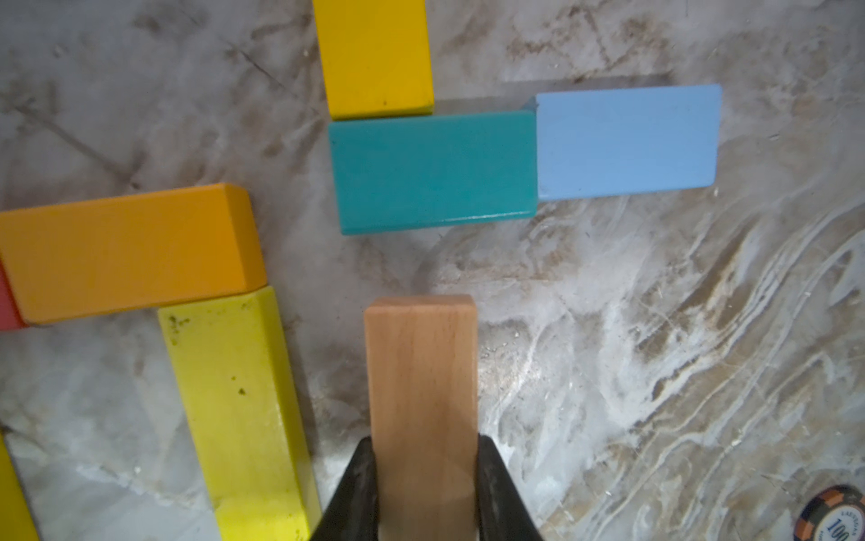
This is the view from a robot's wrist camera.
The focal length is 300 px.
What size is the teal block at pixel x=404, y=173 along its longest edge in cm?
My estimate is 5.9 centimetres.
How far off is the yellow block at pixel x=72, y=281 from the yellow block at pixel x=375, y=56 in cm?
Around 10.0 centimetres, point to point.
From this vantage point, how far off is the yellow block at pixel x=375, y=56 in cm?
8.2 centimetres from the camera.
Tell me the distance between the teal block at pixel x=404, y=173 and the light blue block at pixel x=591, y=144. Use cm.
About 5.7 centimetres.
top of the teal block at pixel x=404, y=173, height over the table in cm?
It reaches 1.5 centimetres.
